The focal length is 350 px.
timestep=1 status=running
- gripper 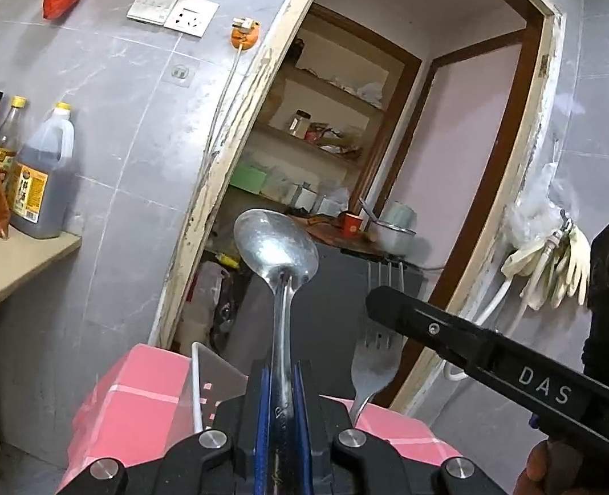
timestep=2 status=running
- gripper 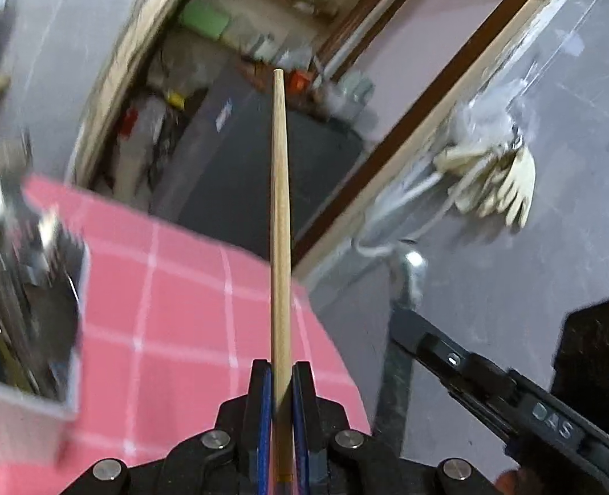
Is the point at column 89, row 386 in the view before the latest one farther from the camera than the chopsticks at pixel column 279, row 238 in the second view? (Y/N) Y.
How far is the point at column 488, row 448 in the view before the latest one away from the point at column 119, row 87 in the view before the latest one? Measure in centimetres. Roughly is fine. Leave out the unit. 119
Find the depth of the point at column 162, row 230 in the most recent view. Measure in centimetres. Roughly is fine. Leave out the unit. 44
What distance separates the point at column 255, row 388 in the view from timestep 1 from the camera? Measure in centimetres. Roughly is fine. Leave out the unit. 10
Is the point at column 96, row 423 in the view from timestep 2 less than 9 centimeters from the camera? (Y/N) N.
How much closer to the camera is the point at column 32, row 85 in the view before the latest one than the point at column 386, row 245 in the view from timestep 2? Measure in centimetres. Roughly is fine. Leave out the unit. 45
